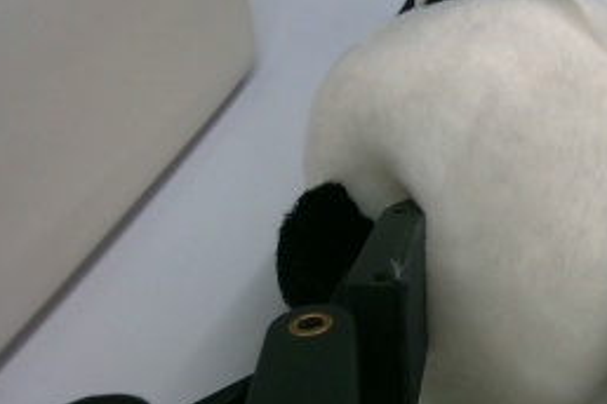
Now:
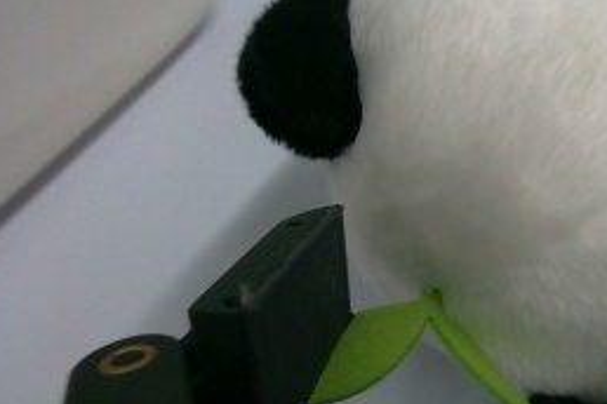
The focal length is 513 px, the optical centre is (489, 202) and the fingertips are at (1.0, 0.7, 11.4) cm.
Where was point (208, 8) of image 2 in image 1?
[253, 61]
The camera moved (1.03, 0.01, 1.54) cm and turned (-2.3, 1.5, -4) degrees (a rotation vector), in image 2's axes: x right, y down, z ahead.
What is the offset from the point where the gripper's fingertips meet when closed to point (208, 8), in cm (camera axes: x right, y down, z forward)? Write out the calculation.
Match in image 1: (253, 61)
Lens distortion: small
Without the rotation = (253, 61) rotated by (2.3, -1.5, 4) degrees = (245, 20)
Parallax in x = 245 - 208 = 37 px
Pixels from centre = 245 - 489 = -244 px
Depth = (focal length * move right - pixels from centre * move ahead) / parallax = (513 * 1.03 - (-244) * 1.54) / 37 = (528.39 - (-375.76)) / 37 = 904.15 / 37 = 24.4 cm
Right of the camera ≈ -13.5 cm
Down from the camera ≈ -9.4 cm
Offset = (right, down, depth) - fingertips = (-13.5, -9.4, 24.4) - (1.0, 0.7, 11.4) = (-14.5, -10.1, 13.0) cm
Between the fingers? no
